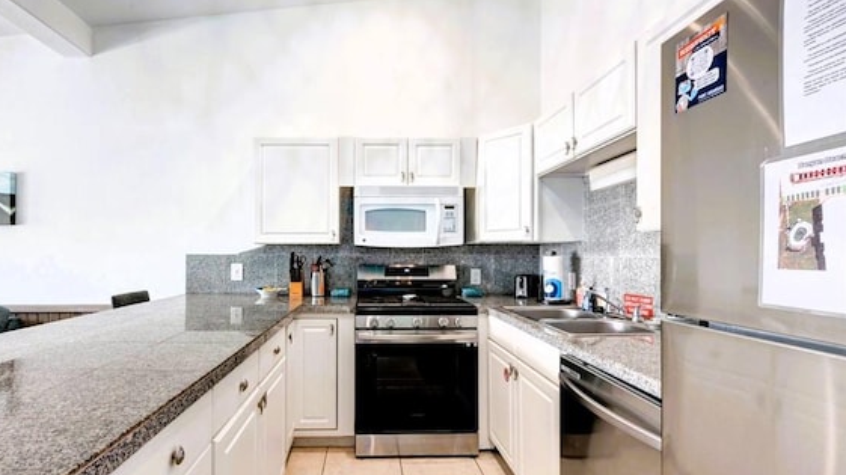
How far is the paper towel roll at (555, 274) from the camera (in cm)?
258.8
